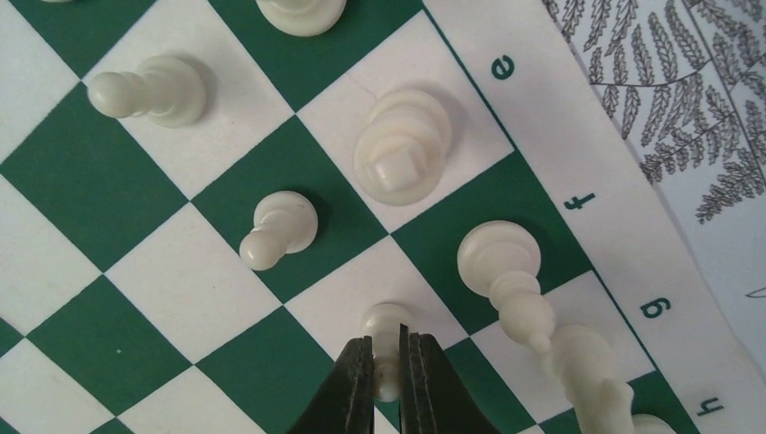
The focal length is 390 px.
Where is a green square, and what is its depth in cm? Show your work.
Pixel: (99, 339)
Opposite edges: (65, 306), (149, 392)
Size in pixels = √((149 − 65)² + (392 − 306)²) = 120 px
Real size ≈ 3.6 cm
Depth = focal length × real size / size in pixels = 390 × 3.6 / 120 = 11.7 cm
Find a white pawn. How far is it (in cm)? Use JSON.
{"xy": [285, 221], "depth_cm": 8.9}
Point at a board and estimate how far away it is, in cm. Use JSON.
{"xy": [161, 341], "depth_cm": 11.5}
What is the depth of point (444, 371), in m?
0.07
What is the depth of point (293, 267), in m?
0.10
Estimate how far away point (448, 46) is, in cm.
8.4
